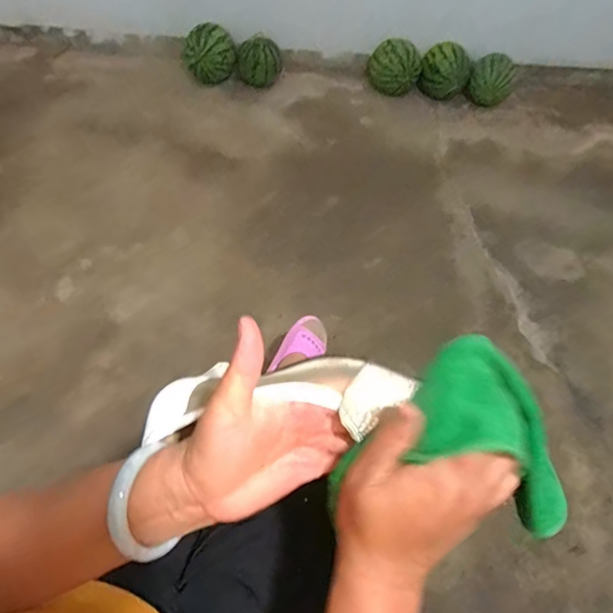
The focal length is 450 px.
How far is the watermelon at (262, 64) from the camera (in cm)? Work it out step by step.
Opposite edges: (259, 34), (259, 88)
True size ≈ 20.7 cm
Size in the image = 88 − 34 = 54 px
Depth = focal length × true size ÷ size in the image = 450 × 20.7 ÷ 54 = 172.5 cm
